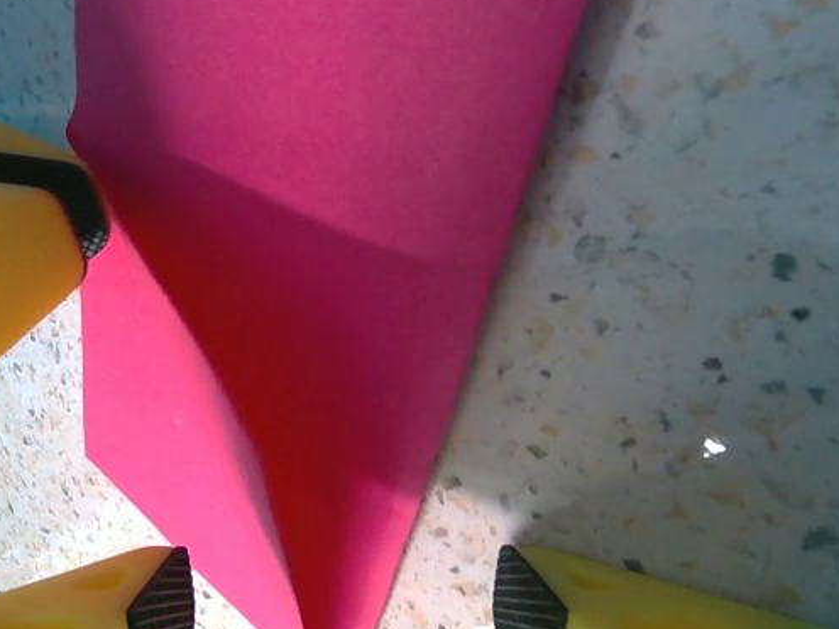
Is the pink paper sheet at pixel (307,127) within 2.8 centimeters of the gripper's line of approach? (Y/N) N
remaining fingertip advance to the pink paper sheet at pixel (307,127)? 2.7 centimeters
